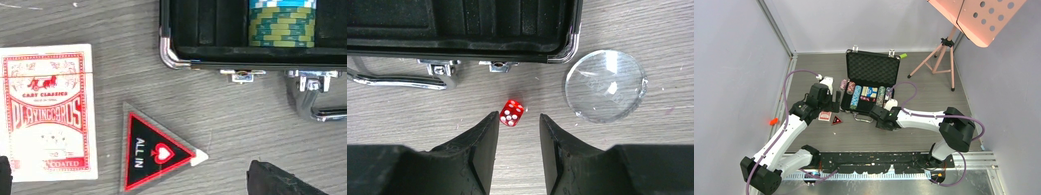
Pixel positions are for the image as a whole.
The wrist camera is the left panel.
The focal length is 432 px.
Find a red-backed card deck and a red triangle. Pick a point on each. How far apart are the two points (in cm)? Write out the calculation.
Red-backed card deck: pixel (45, 112), depth ~ 28.8 cm
Red triangle: pixel (154, 152), depth ~ 30.0 cm
Difference in the image plane ~ 7.9 cm
Depth difference = 30.0 - 28.8 = 1.2 cm
Distance = sqrt(difference in the image plane**2 + depth difference**2) = sqrt(7.9**2 + 1.2**2) = 8.0 cm
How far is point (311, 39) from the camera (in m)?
0.256
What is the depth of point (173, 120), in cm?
30.6
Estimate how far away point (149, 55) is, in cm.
30.2
